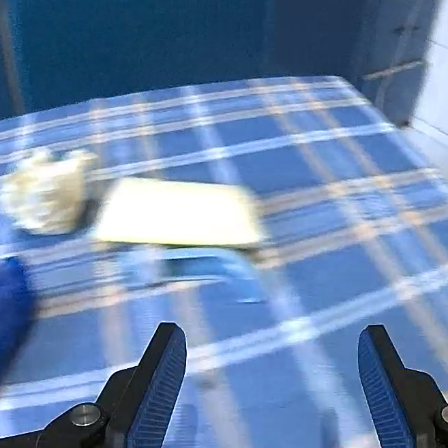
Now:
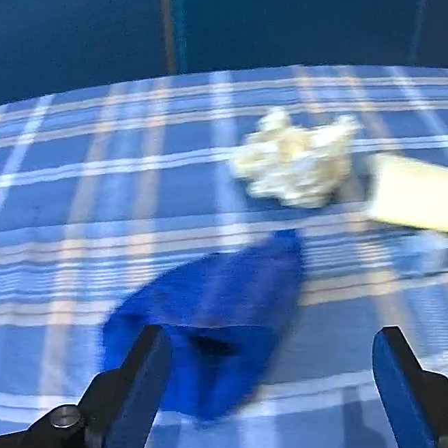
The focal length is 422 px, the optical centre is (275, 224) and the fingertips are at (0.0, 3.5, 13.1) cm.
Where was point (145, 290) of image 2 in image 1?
out of view
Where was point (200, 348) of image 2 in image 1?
out of view
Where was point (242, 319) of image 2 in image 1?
out of view
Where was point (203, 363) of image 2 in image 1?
out of view
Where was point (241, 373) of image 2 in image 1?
out of view
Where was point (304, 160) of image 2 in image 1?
[35, 195]
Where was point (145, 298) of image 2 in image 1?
out of view
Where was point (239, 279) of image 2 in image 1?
out of view
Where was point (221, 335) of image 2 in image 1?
out of view
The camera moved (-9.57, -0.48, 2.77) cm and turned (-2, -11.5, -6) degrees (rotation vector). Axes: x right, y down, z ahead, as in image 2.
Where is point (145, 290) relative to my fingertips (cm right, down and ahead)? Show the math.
Match in image 1: out of view, so can't triangulate
Depth by eye ≈ 15.4 cm
Right of the camera ≈ -5.0 cm
Down from the camera ≈ 2.5 cm
Offset = (right, down, depth) - fingertips = (-5.0, 2.5, 15.4) - (0.0, 3.5, 13.1) = (-5.0, -1.0, 2.3) cm
Would closing now pinch that exact spot? no
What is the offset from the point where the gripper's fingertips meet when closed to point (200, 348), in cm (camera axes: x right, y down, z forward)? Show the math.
Match in image 1: out of view, so can't triangulate
Depth by eye ≈ 13.9 cm
Right of the camera ≈ -2.6 cm
Down from the camera ≈ 4.3 cm
Offset = (right, down, depth) - fingertips = (-2.6, 4.3, 13.9) - (0.0, 3.5, 13.1) = (-2.6, 0.8, 0.8) cm
Would closing now pinch that exact spot? maybe
